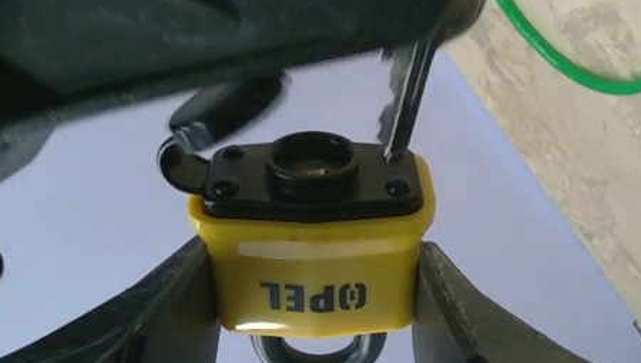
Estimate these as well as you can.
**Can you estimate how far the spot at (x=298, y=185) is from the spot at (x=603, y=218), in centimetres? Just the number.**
65.3

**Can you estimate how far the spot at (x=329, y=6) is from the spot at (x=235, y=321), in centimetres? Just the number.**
7.0

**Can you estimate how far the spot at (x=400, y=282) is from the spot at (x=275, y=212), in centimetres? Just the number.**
2.9

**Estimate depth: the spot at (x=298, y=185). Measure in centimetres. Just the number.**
11.9

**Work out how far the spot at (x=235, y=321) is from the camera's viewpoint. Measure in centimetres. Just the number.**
13.2

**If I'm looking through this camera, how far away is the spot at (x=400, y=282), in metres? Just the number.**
0.123

